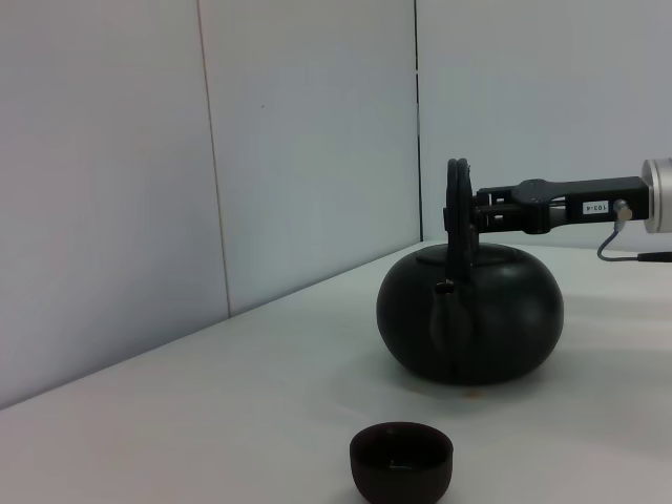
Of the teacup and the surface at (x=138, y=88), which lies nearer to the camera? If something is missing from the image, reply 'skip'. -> The teacup
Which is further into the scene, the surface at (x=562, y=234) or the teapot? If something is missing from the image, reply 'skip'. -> The surface at (x=562, y=234)
